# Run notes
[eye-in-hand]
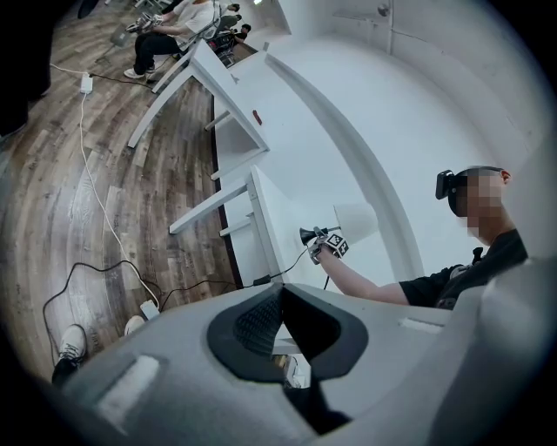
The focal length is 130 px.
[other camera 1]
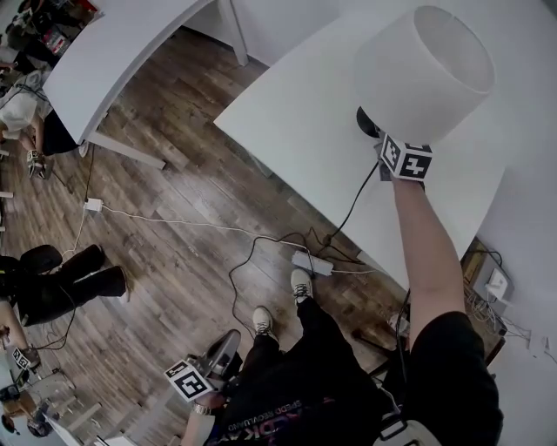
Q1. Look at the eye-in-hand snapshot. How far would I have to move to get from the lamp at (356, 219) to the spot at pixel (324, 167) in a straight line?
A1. Approx. 67.4 cm

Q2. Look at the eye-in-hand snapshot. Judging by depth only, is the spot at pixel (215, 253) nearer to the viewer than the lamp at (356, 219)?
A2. Nope

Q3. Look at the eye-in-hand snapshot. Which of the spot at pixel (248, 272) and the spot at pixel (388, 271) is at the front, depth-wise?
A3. The spot at pixel (388, 271)

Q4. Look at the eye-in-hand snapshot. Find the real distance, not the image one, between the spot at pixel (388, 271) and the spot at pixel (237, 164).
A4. Approx. 164.2 cm

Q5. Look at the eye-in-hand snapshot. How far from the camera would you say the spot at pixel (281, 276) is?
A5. Approx. 42.6 cm

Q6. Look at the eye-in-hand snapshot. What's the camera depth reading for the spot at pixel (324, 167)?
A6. Approx. 103.3 cm

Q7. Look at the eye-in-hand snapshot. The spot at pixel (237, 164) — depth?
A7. Approx. 129.5 cm

